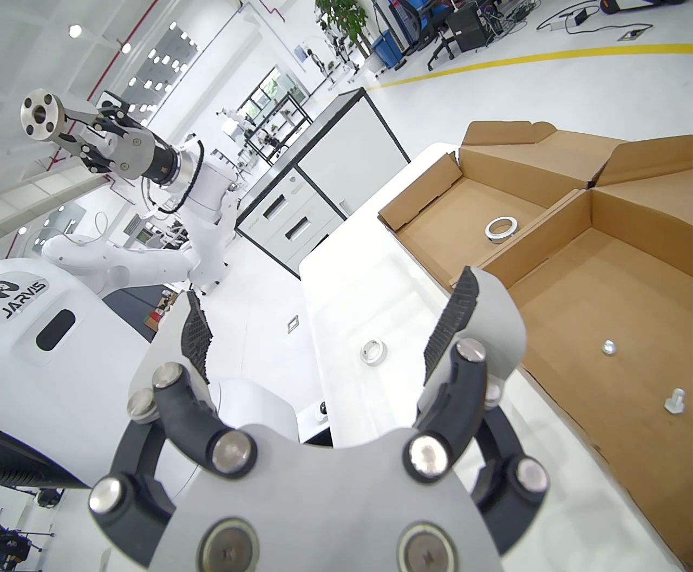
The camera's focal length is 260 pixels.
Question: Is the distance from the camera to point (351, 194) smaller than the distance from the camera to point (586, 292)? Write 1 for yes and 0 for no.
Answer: 0

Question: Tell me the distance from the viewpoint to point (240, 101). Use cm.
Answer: about 506 cm

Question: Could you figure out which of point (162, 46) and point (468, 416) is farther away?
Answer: point (162, 46)

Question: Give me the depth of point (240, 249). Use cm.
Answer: about 463 cm

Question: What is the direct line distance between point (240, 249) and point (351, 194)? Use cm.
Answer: about 392 cm

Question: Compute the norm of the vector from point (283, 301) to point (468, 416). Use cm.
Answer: about 243 cm

